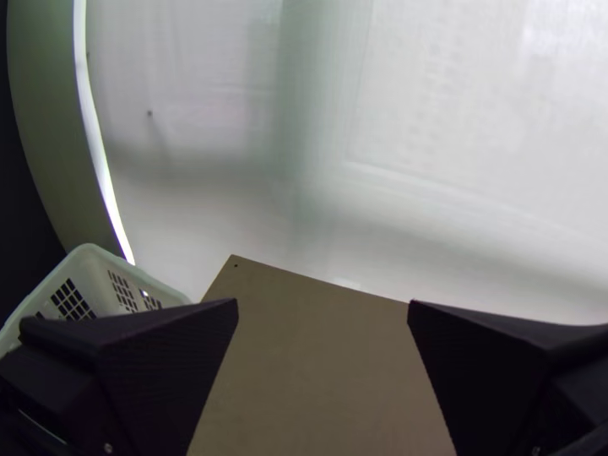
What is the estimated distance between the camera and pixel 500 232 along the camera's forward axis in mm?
442

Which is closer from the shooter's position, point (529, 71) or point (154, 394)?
point (154, 394)

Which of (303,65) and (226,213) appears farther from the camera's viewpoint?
(226,213)

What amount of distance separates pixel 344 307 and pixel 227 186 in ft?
1.044

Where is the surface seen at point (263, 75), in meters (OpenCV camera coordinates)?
(-0.064, -0.233, 0.400)

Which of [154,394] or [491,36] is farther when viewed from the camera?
[491,36]

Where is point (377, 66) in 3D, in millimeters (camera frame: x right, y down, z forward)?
(98, -225, 350)

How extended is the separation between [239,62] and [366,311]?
0.480m

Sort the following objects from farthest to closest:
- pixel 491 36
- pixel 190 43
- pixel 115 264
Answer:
pixel 115 264
pixel 190 43
pixel 491 36

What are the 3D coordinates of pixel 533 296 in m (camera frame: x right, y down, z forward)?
(0.518, 0.155, 0.497)

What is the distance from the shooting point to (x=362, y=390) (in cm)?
39.4

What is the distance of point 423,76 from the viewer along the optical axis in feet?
1.112

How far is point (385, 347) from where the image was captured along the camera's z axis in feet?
1.497

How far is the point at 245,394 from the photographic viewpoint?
37.8 centimetres

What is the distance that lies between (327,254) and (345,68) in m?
0.353

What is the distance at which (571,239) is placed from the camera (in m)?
0.392

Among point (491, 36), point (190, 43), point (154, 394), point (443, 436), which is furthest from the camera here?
point (190, 43)

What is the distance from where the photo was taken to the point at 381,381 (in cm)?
40.6

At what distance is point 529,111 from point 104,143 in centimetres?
86.5

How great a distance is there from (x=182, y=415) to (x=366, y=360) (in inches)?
16.92

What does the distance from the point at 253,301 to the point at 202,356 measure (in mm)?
451

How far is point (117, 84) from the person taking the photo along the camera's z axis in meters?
0.465

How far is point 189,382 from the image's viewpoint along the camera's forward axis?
2.75 inches
